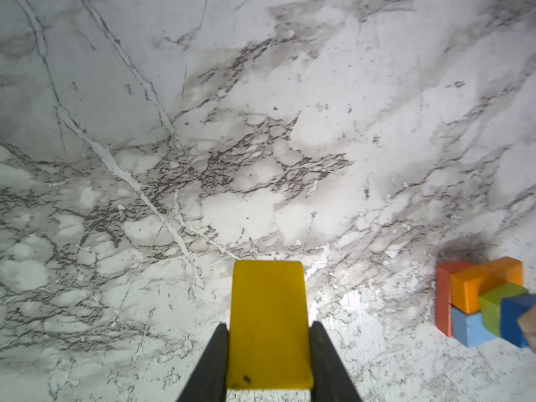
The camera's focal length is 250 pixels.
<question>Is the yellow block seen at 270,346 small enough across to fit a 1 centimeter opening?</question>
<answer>no</answer>
